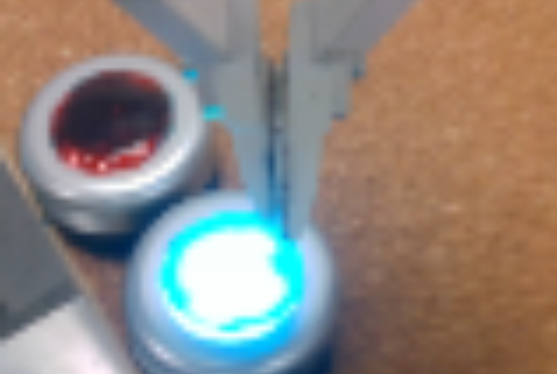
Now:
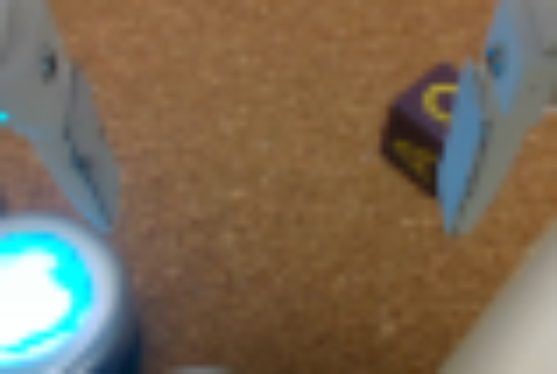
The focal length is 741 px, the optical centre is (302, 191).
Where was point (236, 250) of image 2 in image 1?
[443, 267]
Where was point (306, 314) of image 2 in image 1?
[511, 352]
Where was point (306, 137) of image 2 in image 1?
[537, 158]
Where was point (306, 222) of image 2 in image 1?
[524, 251]
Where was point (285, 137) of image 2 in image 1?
[513, 155]
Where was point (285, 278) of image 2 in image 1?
[493, 308]
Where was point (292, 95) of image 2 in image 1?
[528, 110]
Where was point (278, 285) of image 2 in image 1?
[484, 314]
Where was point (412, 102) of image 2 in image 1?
out of view
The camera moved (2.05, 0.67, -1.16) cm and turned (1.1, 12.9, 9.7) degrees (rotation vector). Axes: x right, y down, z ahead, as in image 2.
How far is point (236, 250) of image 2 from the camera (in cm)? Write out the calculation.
In image 1: (443, 267)
Lens distortion: small
Without the rotation = (443, 267) rotated by (-1.1, -12.9, -9.7) degrees = (287, 269)
Shift in x = 287 − 236 = 51 px
Pixels from centre = 287 − 302 = -15 px
Depth = (focal length × move right − pixels from centre × move ahead) / shift = (741 × 2.05 − (-15) × (-1.16)) / 51 = (1519.05 − 17.4) / 51 = 1501.65 / 51 = 29.4 cm
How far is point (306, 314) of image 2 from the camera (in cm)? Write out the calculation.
In image 1: (511, 352)
Lens distortion: small
Without the rotation = (511, 352) rotated by (-1.1, -12.9, -9.7) degrees = (364, 338)
Shift in x = 364 − 306 = 58 px
Pixels from centre = 364 − 302 = 62 px
Depth = (focal length × move right − pixels from centre × move ahead) / shift = (741 × 2.05 − 62 × (-1.16)) / 58 = (1519.05 − (-71.92)) / 58 = 1590.97 / 58 = 27.4 cm
